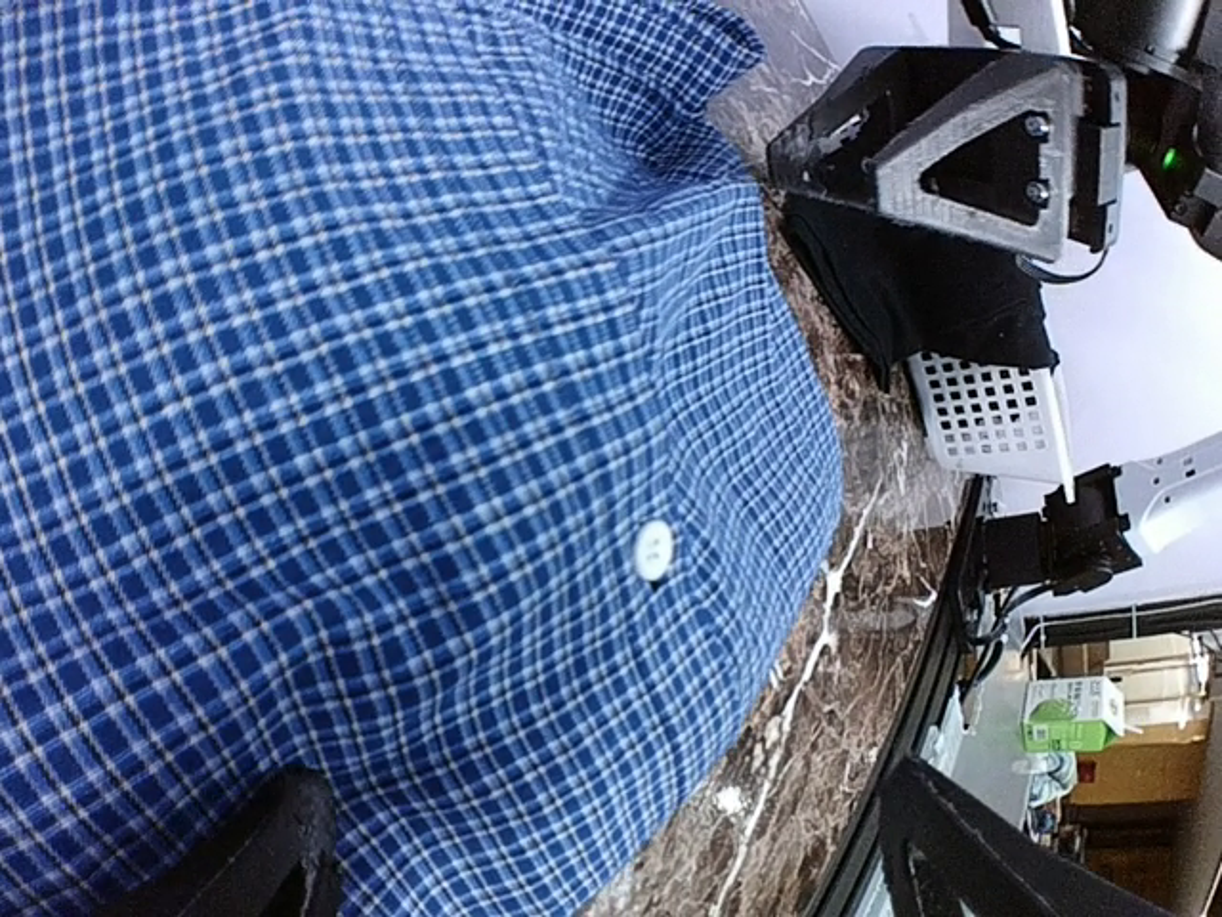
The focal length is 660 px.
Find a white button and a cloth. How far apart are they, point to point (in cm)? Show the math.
White button: at (655, 539), depth: about 14.1 cm
Cloth: at (909, 291), depth: about 37.5 cm
Gap across the image: about 22.5 cm
Depth gap = 37.5 - 14.1 = 23.4 cm
Distance = sqrt(gap across the image^2 + depth gap^2) = sqrt(22.5^2 + 23.4^2) = 32.5 cm
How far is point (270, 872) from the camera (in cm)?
6.9
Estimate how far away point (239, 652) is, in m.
0.09
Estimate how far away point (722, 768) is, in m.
0.21
